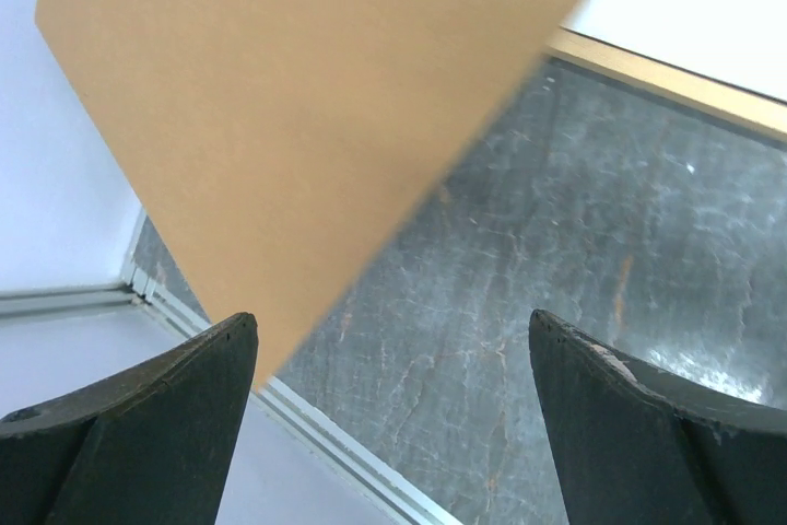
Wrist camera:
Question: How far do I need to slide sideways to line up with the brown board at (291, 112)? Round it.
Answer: 5 centimetres left

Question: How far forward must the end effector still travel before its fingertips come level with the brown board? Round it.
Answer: 15 centimetres

